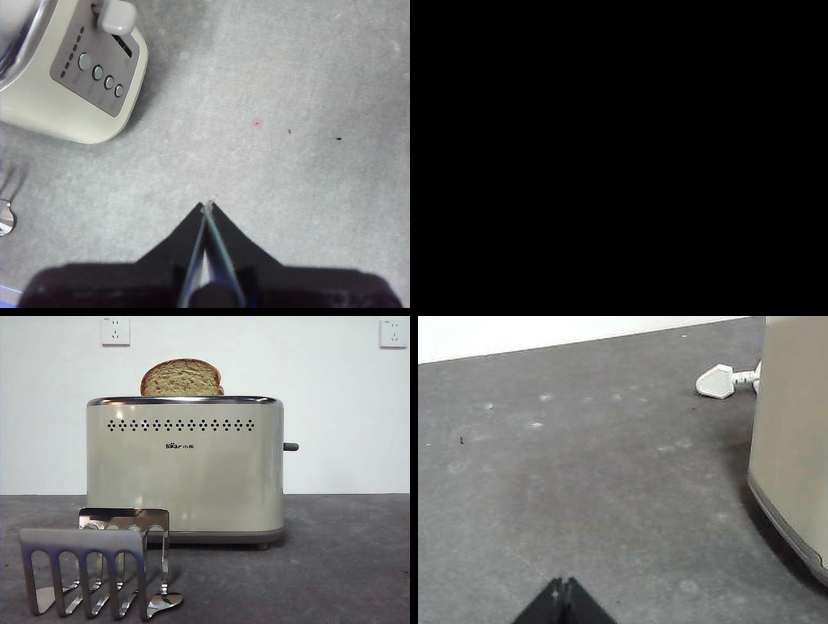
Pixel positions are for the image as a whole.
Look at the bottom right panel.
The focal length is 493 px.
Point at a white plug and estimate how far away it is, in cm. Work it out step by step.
Location: (718, 379)
Edges: (727, 366), (730, 396)
Size in pixels = √((730 - 727)² + (396 - 366)²) = 30 px
Real size ≈ 3.0 cm
Depth = focal length · real size / size in pixels = 493 · 3.0 / 30 = 49.3 cm
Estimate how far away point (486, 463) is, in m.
0.441
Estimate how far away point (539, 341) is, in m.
0.710
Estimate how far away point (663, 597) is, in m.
0.287
